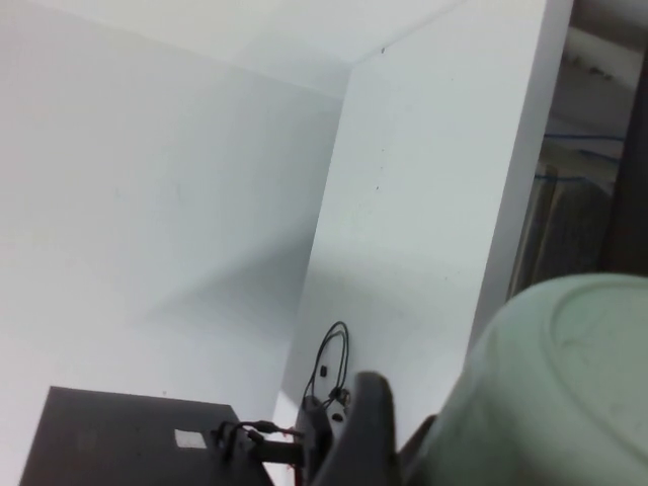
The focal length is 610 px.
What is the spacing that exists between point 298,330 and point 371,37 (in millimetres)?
538

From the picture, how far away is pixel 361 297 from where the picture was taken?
2.952 feet

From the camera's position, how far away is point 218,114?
1263 mm

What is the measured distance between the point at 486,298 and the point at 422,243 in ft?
0.480

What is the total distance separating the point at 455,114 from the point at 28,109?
798mm

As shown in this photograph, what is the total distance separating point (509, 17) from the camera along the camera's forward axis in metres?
0.675

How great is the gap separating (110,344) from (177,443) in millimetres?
409

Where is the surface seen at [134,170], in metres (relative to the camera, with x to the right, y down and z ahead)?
(-0.356, -0.156, 1.205)

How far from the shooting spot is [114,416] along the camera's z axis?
0.943m

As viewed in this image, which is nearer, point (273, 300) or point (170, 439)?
point (170, 439)

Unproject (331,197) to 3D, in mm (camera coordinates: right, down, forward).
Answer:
(28, -95, 1104)

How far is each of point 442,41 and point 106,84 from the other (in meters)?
0.676

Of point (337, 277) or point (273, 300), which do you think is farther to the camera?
point (273, 300)

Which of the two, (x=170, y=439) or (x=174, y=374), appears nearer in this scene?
(x=170, y=439)

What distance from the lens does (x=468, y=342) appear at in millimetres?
637

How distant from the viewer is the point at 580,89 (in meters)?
0.810

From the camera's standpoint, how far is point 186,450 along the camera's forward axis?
2.803ft

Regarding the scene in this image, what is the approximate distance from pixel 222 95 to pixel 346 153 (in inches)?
13.60

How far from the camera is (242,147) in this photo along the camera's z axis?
1.287 meters

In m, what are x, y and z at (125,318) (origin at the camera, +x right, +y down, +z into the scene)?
(-0.378, 0.136, 1.219)

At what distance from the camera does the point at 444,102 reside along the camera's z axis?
2.531ft
